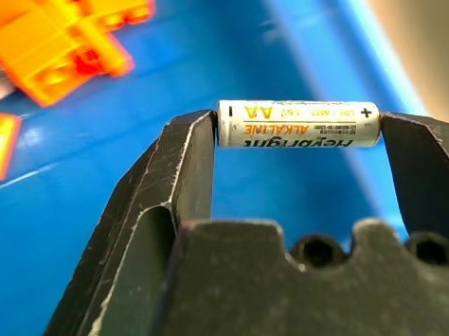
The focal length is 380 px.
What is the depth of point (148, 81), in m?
0.190
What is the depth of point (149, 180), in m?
0.066
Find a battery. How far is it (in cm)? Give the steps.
Location: (298, 125)
Edges: (218, 123), (380, 123)
Apparent size = 380 - 218 = 162 px
True size: about 4.6 cm
Distance = focal length * true size / apparent size = 380 * 4.6 / 162 = 10.8 cm
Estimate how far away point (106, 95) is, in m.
0.182
